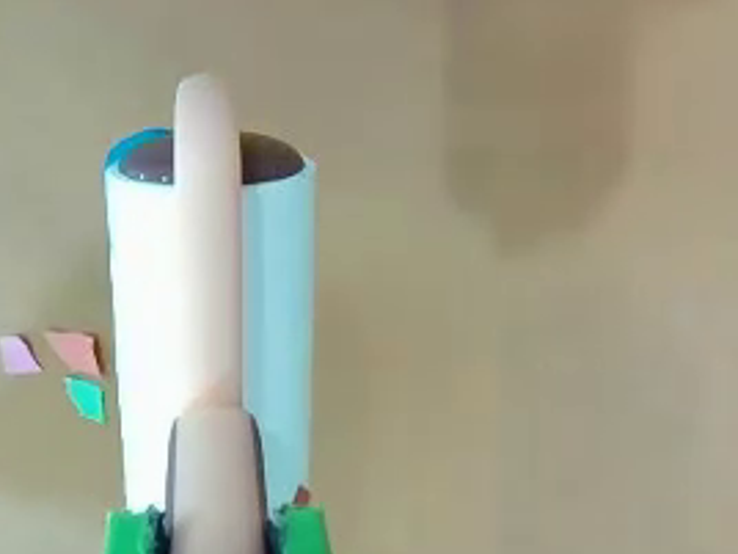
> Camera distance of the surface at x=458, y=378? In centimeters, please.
35.8
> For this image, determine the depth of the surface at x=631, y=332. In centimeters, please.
31.5
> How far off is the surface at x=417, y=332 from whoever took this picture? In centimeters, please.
36.2
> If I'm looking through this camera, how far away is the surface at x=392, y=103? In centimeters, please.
33.8
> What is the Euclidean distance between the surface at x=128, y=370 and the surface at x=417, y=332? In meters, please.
0.173
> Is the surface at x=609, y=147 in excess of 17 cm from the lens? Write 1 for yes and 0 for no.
1
